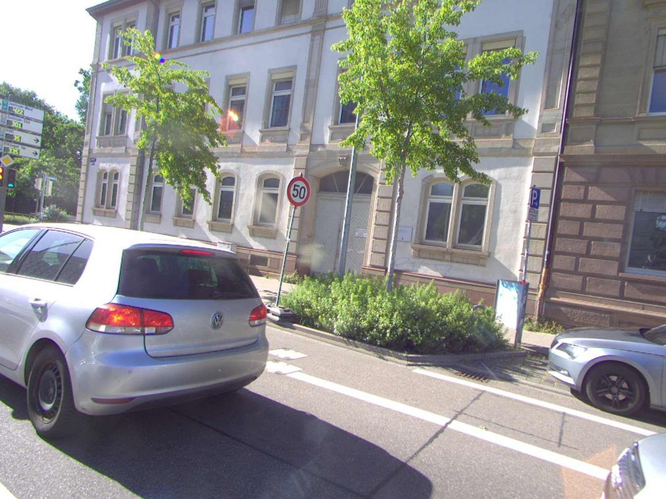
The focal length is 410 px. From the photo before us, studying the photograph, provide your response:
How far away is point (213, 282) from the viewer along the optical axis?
336cm

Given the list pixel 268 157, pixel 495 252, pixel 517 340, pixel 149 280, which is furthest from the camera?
pixel 268 157

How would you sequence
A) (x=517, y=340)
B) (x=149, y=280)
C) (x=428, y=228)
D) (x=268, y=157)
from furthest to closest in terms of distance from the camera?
(x=268, y=157) → (x=428, y=228) → (x=517, y=340) → (x=149, y=280)

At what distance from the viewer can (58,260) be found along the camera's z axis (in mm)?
3265

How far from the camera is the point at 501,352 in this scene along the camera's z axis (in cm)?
759

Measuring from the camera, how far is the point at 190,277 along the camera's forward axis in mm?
3259

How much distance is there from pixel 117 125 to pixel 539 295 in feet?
70.3

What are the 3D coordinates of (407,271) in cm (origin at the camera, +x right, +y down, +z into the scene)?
(231, 66, 1251)

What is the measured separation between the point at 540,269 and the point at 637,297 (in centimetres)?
218

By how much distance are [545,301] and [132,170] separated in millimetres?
19082

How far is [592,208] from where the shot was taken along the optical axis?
9.73m

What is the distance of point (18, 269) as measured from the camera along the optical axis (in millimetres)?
3567

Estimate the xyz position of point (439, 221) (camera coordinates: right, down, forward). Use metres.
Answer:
(3.24, -0.83, 12.25)

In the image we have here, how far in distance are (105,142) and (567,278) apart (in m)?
22.5

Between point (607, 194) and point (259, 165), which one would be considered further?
point (259, 165)

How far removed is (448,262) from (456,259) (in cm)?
26

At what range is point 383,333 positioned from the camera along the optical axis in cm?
705

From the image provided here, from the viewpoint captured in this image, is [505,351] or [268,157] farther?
[268,157]

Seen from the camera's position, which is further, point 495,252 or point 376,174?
point 376,174

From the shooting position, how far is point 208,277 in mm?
3400

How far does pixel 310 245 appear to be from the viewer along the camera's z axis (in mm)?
15090

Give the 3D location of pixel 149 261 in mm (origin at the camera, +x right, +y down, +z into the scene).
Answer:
(-1330, 86, 3077)

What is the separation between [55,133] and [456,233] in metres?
41.0
